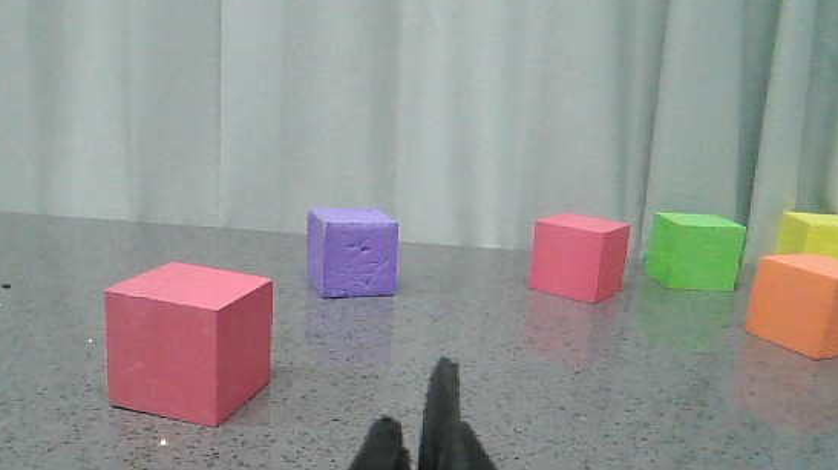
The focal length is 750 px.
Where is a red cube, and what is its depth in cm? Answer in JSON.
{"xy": [187, 325], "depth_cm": 35.4}
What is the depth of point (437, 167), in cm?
77.7
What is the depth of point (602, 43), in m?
0.732
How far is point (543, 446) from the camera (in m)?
0.371
